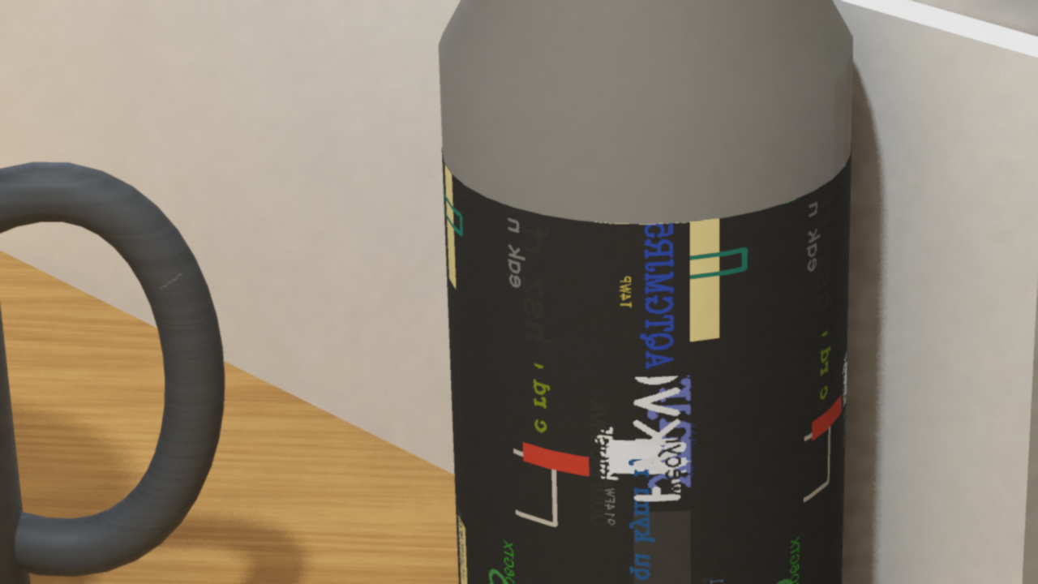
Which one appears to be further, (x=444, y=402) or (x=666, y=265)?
(x=444, y=402)

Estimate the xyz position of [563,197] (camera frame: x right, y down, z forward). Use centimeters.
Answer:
(0.6, -1.4, 43.1)

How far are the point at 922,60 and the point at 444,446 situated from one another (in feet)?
0.524

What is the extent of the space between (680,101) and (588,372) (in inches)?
1.78

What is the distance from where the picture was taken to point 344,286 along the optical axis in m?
0.587

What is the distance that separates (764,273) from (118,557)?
0.425ft

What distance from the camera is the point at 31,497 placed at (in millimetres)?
574

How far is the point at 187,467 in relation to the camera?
1.610 feet

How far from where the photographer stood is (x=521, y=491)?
45.5 cm

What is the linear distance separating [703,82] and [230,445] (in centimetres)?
19.8

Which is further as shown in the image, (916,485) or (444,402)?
(444,402)

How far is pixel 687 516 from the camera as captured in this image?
1.474ft

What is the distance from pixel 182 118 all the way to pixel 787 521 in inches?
7.99

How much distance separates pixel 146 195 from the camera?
63.1 cm

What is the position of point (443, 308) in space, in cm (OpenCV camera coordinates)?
(-1.4, 0.3, 56.4)

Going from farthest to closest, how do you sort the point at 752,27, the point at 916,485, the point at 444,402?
the point at 444,402 → the point at 916,485 → the point at 752,27

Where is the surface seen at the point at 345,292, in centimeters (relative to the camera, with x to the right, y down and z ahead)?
(-3.5, 0.0, 58.7)

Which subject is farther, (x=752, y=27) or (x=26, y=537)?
(x=26, y=537)

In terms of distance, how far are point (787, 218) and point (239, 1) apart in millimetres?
182

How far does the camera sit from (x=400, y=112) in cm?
55.6

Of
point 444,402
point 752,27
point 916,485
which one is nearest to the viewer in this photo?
point 752,27

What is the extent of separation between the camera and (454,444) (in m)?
0.474

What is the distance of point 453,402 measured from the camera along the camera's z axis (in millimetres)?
470
